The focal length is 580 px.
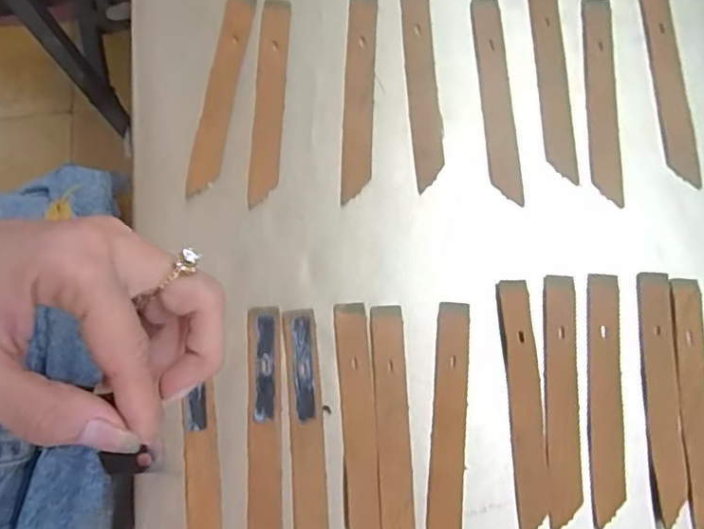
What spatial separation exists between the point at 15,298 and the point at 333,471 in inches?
6.68

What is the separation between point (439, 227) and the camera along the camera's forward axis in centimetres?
32.0

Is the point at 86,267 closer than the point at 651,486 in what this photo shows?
Yes

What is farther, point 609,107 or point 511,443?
point 609,107

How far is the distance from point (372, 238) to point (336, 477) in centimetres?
12.5

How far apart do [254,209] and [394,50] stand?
12.3 centimetres

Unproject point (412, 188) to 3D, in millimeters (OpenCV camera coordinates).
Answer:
(33, -42, 324)

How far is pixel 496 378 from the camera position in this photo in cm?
30.0

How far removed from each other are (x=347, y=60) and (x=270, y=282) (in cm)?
13.8

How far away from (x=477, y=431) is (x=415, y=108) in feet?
0.590

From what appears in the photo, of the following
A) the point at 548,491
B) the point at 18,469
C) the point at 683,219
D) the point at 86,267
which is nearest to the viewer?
the point at 86,267

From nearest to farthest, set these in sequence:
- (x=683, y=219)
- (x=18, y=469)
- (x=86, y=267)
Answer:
(x=86, y=267) < (x=683, y=219) < (x=18, y=469)

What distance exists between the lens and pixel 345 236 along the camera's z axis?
31.8cm

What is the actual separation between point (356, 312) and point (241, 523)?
11.9 cm

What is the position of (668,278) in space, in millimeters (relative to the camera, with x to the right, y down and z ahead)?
(168, 8, 310)

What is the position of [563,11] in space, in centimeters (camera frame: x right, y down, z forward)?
(12.5, -14.9, 34.6)

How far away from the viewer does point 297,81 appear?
1.117ft

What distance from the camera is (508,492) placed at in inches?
11.37

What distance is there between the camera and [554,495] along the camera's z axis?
288 mm

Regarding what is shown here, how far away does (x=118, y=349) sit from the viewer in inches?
7.57

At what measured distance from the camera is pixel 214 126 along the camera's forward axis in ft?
1.083

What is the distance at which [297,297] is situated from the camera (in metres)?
0.310
